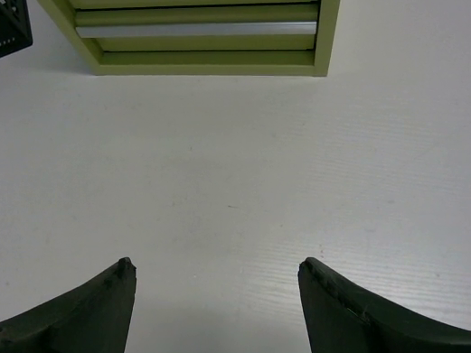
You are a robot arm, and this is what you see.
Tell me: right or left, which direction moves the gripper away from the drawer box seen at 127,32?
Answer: right
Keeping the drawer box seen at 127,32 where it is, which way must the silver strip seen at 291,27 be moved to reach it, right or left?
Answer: left
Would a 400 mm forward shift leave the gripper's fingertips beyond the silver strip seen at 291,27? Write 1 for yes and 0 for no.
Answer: 1
